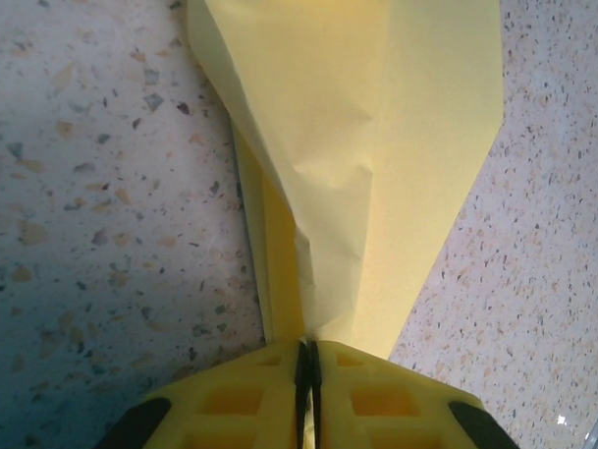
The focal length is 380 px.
The distance from the camera to the point at (191, 418) is fifty-nine millimetres.
The point at (590, 269) lies at roughly one hundred ninety-two millimetres from the camera.
The camera's distance to the point at (427, 91) comes out to one hundred twelve millimetres.
The point at (325, 86) lies at roughly ninety millimetres from the camera.
The camera sees the point at (158, 71) at a depth of seventy-one millimetres.
The point at (175, 169) is at a depth of seventy-five millimetres.
